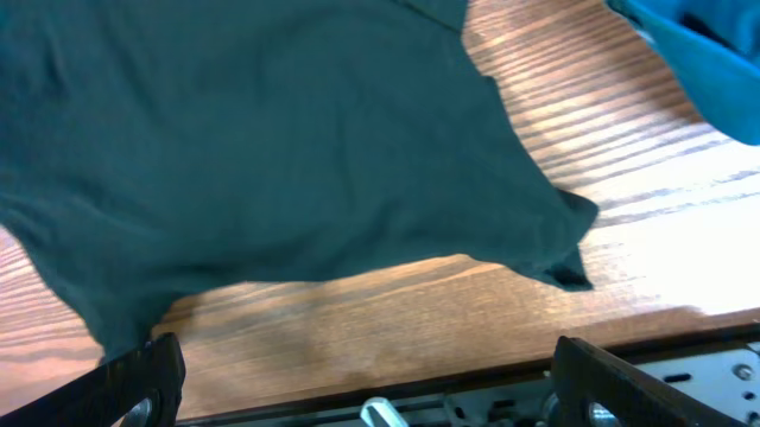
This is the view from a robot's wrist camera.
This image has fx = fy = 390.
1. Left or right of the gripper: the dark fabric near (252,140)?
left
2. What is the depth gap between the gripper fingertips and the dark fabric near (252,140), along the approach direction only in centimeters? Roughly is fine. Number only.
22
